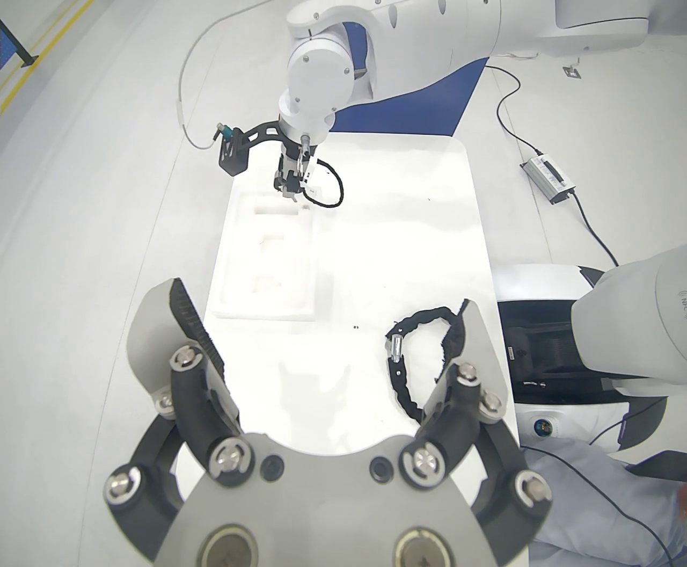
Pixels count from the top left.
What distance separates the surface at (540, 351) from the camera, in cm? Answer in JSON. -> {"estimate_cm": 78.9}
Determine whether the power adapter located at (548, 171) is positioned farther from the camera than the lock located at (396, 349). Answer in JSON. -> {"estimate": true}
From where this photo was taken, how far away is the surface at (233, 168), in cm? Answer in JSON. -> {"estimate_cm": 39.4}
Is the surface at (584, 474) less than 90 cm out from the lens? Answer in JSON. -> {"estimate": true}
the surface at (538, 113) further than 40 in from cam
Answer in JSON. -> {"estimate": true}
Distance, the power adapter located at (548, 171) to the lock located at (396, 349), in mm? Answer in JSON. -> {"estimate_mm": 1564}
